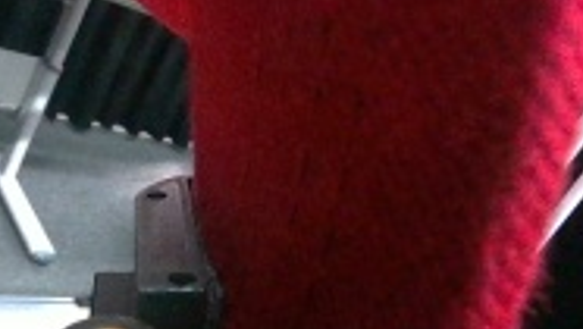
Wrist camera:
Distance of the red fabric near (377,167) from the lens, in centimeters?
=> 5.7 cm.
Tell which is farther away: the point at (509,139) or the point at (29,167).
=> The point at (29,167).
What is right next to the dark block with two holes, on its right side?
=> fuzzy red material
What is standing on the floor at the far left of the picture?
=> a pale metal leg
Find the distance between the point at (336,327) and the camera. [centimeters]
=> 6.4 cm.
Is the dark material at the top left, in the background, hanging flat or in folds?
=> It is hanging in folds.
